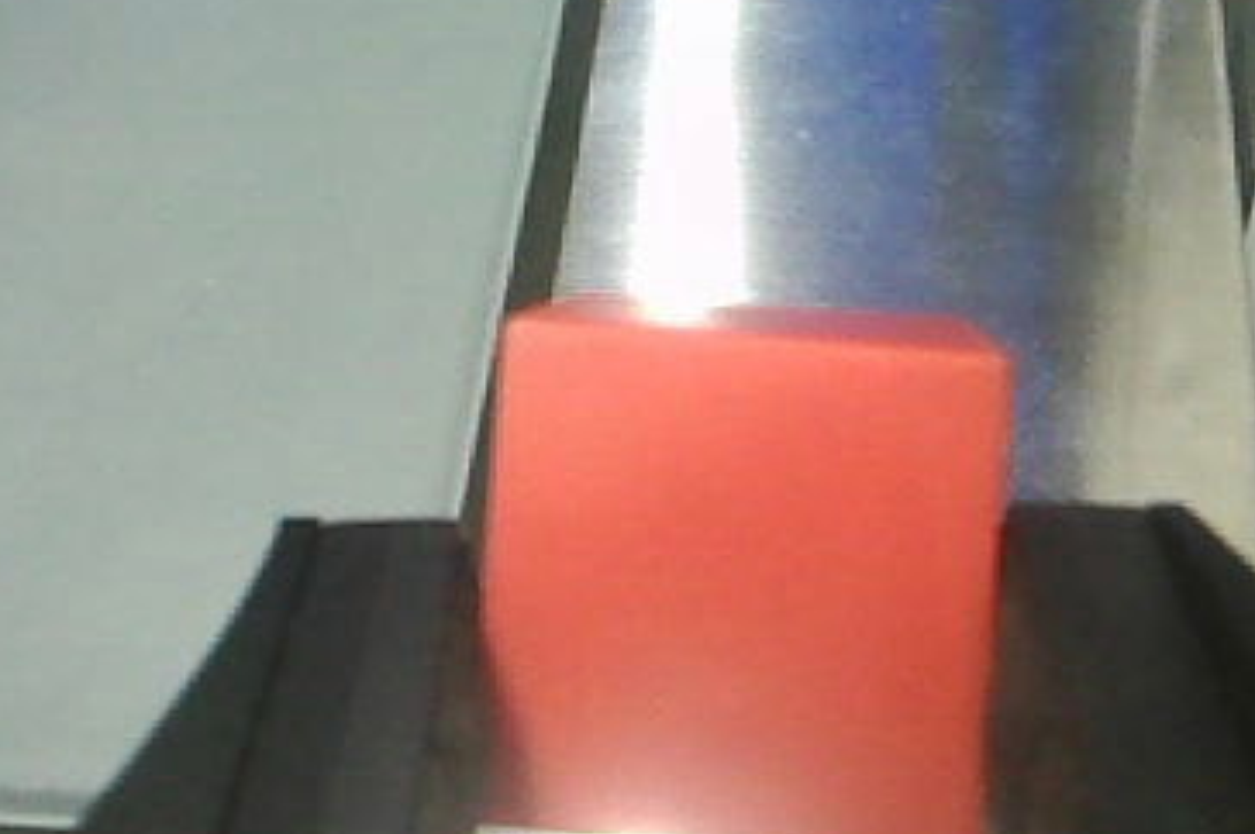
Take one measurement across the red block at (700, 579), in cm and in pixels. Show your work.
Physical span ≈ 3.1 cm
Endpoints: (484, 566), (993, 598)
Apparent span = √((993 - 484)² + (598 - 566)²) = 510 px
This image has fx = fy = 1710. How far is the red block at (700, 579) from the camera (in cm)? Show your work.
Distance = focal length · physical span / apparent span = 1710 · 3.1 / 510 = 10.4 cm
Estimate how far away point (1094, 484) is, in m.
0.301
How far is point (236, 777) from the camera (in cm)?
8.2
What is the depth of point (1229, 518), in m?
0.294
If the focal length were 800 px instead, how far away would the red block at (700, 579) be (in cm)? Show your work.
Distance = focal length · physical span / apparent span = 800 · 3.1 / 510 = 4.9 cm
